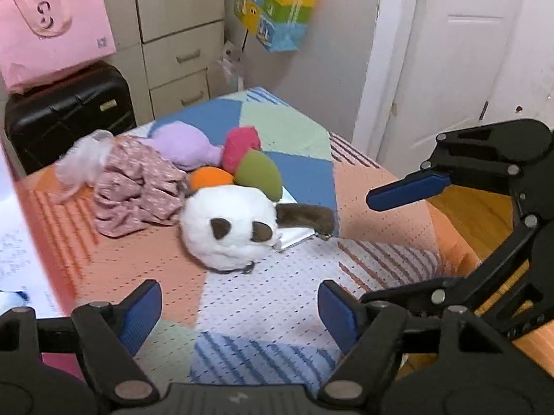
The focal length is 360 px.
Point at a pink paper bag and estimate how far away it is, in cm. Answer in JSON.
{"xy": [49, 30], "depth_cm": 75.3}
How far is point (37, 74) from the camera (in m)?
0.77
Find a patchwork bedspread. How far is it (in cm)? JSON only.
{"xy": [235, 327], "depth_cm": 28.8}
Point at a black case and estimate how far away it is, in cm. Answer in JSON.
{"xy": [49, 118], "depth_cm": 80.4}
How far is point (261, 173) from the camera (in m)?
0.35
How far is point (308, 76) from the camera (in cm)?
101.9
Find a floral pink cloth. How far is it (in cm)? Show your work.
Pixel: (140, 190)
Edges: (120, 236), (159, 154)
Apparent span = √((159 - 120)² + (236 - 154)²) = 91 px
Actual span ≈ 9.3 cm
Distance = focal length · actual span / apparent span = 360 · 9.3 / 91 = 36.8 cm
